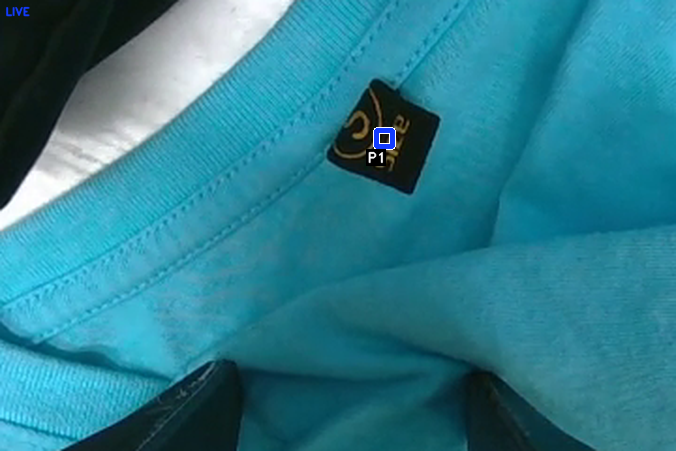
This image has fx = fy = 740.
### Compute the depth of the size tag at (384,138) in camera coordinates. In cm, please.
I'd say 13.1 centimeters.

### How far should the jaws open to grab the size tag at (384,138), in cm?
1.5 centimeters, roughly.

